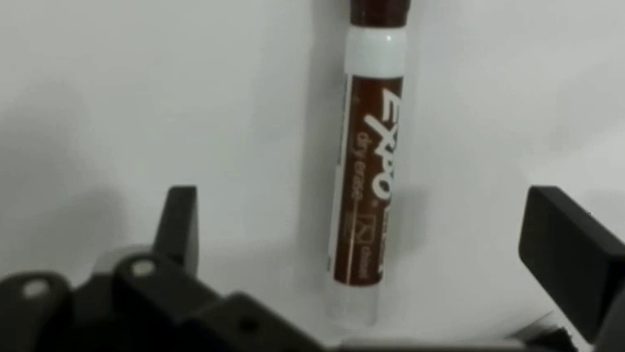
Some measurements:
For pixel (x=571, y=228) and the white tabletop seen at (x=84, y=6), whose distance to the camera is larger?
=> The white tabletop seen at (x=84, y=6).
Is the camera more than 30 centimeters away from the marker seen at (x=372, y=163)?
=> Nope.
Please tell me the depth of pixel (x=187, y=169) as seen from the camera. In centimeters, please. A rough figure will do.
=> 19 centimeters.
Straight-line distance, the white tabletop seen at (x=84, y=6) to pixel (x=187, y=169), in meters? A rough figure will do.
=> 0.06 meters.
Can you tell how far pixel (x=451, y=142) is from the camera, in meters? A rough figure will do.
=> 0.20 meters.
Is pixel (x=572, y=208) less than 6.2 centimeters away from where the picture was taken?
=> Nope.
